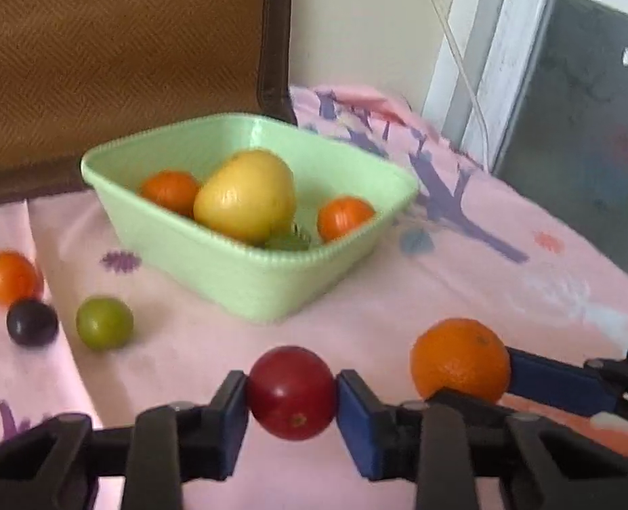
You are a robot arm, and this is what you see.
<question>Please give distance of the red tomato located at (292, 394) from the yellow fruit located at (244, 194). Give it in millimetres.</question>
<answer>160 mm</answer>
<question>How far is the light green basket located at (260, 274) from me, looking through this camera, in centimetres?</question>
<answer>23.0 cm</answer>
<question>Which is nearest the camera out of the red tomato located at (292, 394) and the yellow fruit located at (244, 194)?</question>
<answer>the red tomato</answer>
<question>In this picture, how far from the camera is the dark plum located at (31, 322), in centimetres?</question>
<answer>20.6 cm</answer>
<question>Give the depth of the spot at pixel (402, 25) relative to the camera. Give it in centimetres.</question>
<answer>57.6 cm</answer>
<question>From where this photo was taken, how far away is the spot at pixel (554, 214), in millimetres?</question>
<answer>575 mm</answer>
